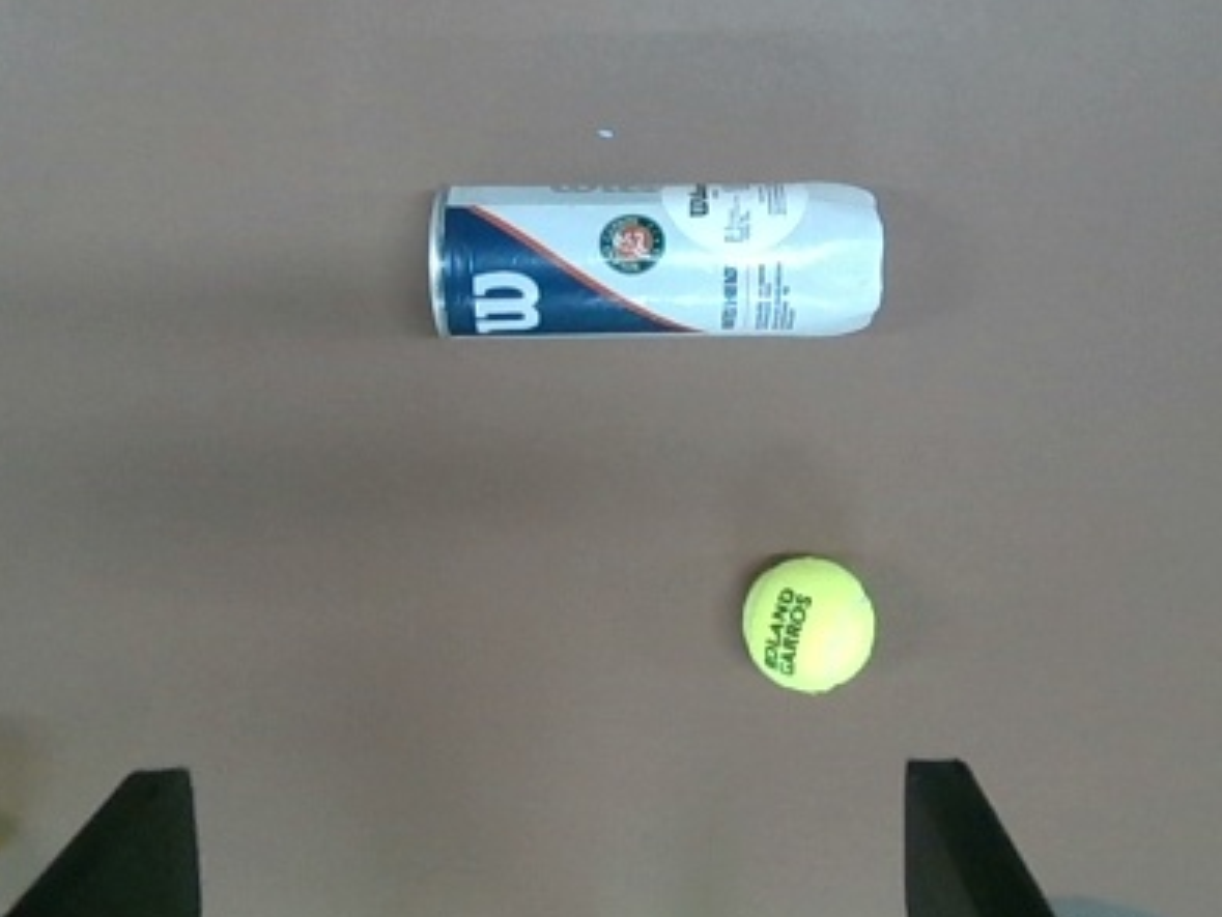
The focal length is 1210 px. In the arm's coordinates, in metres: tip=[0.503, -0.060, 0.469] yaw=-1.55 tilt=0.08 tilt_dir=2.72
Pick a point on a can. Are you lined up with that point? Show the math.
Can: at (567, 259)
Where the gripper would land: (630, 307)
Error right in the image ≈ -0.029 m
Error up in the image ≈ 0.023 m
Image right, in the arm's axes = (cos(yaw), sin(yaw)) = (cos(-1.55), sin(-1.55)) = (0.021, -1.000)
Image up, in the arm's axes = (-sin(yaw), cos(yaw)) = (1.000, 0.021)
Move = error right × image right + error up × image up = -0.029 × (0.021, -1.000) + 0.023 × (1.000, 0.021) = (0.022, 0.029) m
Goal = tip + move = (0.503, -0.060) + (0.022, 0.029) = (0.525, -0.031) m
Distance to move = √(0.022² + 0.029²) = 0.036 m
Lined up (within 0.02 m)? 0.036 ≥ 0.02, so no
